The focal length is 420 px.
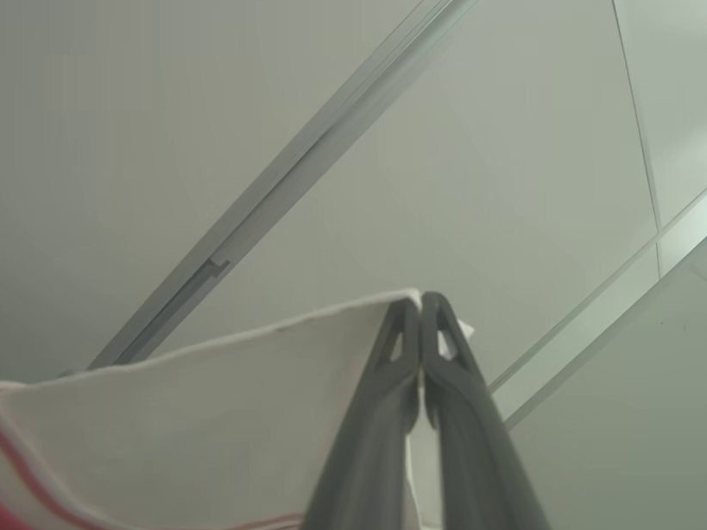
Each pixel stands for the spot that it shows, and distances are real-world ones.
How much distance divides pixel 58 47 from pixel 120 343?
42.1 cm

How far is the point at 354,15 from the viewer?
49.7 centimetres

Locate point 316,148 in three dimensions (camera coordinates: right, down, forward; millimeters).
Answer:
(-51, -162, 599)

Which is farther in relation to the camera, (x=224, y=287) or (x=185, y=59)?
(x=224, y=287)

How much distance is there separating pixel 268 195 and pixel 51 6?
0.298 meters

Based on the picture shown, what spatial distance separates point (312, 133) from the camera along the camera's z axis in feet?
1.909

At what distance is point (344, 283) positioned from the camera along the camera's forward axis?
2.628 ft

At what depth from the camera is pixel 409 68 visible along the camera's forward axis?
560 millimetres

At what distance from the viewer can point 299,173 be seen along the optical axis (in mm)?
617

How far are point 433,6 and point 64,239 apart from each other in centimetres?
52.9

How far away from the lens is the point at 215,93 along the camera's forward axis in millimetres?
506

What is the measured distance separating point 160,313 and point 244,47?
409 millimetres

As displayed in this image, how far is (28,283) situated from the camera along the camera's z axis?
0.571 metres

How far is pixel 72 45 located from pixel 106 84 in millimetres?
43

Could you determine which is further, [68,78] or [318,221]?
[318,221]

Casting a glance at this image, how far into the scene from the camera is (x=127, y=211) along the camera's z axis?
558 mm

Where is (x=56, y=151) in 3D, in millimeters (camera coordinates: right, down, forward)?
(-309, -120, 486)

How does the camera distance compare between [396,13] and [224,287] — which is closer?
[396,13]

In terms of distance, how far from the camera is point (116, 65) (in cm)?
45.3

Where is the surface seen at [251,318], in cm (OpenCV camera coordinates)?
(-17.0, 9.1, 76.7)

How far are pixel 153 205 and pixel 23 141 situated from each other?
14.0cm
